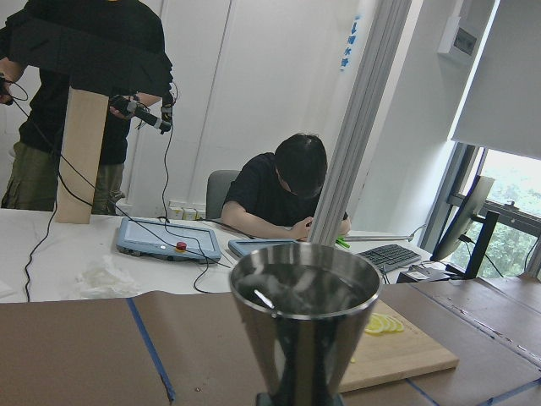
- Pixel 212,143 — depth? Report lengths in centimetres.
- About 276.3 centimetres.
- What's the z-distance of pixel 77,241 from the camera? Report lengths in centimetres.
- Around 107.6 centimetres.
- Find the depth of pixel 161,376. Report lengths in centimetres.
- Close to 53.3 centimetres.
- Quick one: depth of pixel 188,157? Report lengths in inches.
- Approximately 106.7 inches.
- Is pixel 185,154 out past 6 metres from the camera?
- no
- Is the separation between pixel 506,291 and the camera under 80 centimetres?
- no
